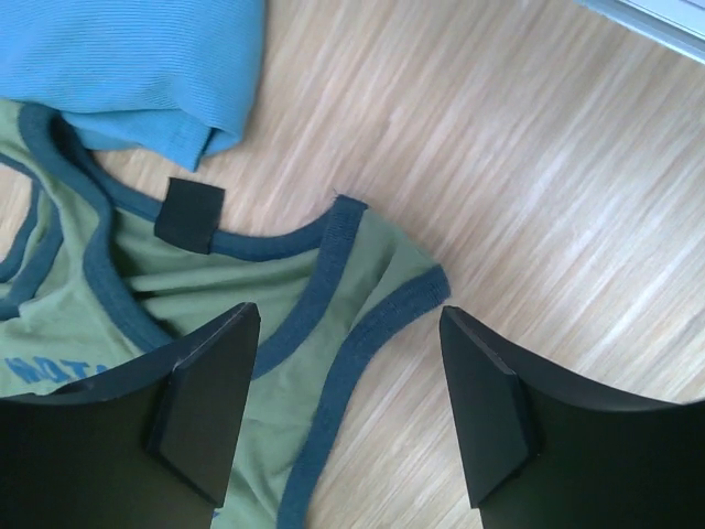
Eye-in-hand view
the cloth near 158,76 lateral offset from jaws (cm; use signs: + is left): 9.3
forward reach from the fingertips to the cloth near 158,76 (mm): 121
